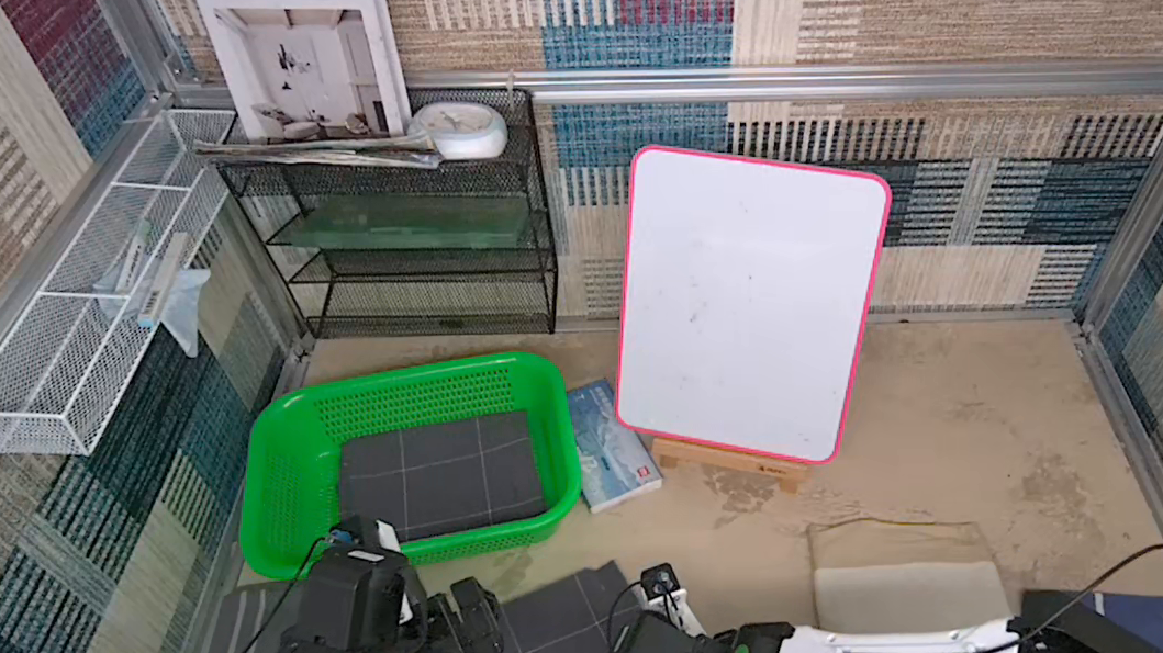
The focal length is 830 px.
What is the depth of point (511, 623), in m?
0.916
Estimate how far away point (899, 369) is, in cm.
119.0
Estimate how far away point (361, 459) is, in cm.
105.4
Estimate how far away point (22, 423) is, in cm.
68.7
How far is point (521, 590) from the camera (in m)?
0.966
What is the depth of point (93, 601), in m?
0.824
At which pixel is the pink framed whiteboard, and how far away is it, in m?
(708, 312), 0.956 m
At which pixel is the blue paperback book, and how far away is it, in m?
(619, 468), 1.046 m
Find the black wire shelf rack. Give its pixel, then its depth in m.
(460, 244), 0.953 m
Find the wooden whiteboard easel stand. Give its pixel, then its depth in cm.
(790, 475), 99.9 cm
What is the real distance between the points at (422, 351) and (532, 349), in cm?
15.8
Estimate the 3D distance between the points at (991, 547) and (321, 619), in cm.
76.4
